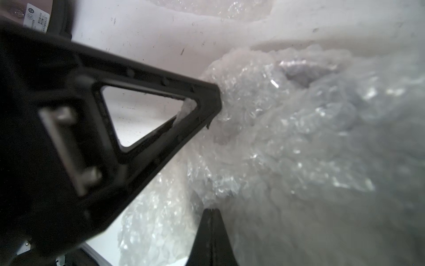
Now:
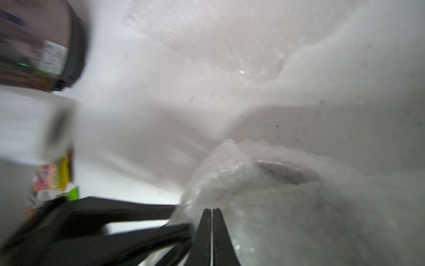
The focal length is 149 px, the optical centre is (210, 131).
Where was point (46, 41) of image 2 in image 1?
[28, 5]
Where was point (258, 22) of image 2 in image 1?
out of view
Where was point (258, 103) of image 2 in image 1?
[251, 42]
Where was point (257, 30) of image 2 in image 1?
out of view
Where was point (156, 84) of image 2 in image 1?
[146, 43]
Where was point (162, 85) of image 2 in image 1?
[151, 43]
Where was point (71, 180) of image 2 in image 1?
hidden
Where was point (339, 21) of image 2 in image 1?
out of view
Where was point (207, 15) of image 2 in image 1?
out of view
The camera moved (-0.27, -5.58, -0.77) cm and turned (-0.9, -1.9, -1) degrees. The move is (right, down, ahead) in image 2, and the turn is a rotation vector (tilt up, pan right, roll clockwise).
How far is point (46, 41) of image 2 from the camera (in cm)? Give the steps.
In image 1: (28, 5)
Lens distortion: small, but non-square pixels can throw off triangulation
Depth by eye ~ 25.6 cm
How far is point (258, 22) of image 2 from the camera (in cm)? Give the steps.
In image 1: out of view, so can't triangulate
Depth by eye ~ 15.6 cm
